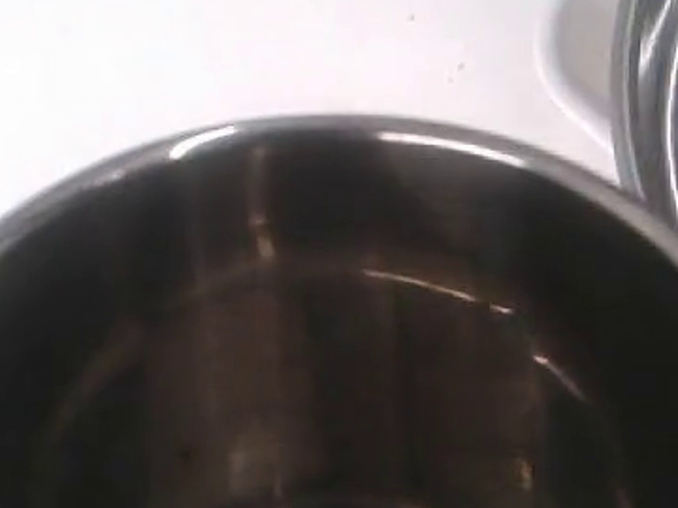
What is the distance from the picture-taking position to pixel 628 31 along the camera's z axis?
21.6cm

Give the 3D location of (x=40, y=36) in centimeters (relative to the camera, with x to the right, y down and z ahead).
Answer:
(-12.6, -9.2, 38.9)

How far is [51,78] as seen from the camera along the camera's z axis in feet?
1.254

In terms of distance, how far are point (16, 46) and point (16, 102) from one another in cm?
2.6

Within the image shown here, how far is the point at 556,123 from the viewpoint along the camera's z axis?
10.97 inches

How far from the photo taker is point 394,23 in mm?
310

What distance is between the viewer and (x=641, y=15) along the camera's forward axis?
0.219m

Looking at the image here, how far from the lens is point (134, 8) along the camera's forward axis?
367 millimetres

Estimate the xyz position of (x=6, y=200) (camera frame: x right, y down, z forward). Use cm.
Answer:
(-13.7, -2.2, 38.2)

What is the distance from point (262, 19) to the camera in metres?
0.337

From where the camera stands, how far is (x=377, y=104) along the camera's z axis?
30.8 centimetres

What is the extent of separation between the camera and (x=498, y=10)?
29.4 centimetres

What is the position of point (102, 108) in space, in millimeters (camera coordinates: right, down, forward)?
(-94, -58, 366)
